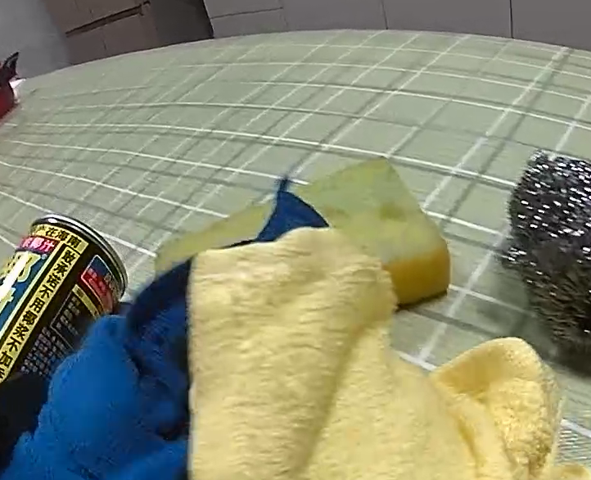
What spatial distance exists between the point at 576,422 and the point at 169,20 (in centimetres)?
226.6

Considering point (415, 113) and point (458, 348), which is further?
point (415, 113)

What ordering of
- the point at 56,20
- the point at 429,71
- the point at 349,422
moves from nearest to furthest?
the point at 349,422
the point at 429,71
the point at 56,20

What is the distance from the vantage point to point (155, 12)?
197.1cm

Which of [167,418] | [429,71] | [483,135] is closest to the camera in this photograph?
[167,418]

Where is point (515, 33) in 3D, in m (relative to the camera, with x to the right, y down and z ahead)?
(0.598, -0.647, 1.307)

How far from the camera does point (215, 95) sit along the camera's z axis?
1.233ft

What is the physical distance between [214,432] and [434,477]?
0.138ft

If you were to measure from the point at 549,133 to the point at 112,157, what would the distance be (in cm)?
28.5

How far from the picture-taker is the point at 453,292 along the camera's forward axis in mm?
164

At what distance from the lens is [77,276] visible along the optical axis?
0.555 ft

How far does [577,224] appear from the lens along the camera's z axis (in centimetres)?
12.0

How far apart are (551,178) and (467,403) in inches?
3.06

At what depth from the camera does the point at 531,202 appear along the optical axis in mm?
140

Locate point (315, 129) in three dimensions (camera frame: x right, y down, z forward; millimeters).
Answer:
(9, -63, 283)

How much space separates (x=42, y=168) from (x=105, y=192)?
0.142 metres

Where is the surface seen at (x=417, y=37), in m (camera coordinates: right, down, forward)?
(0.086, -0.163, 0.366)

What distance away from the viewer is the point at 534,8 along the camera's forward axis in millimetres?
1216

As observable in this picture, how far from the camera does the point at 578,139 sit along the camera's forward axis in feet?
0.711

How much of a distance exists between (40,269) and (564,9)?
1.437m

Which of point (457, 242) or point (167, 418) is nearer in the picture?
point (167, 418)

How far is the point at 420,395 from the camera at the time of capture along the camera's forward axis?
0.317 ft

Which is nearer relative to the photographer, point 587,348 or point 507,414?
point 507,414
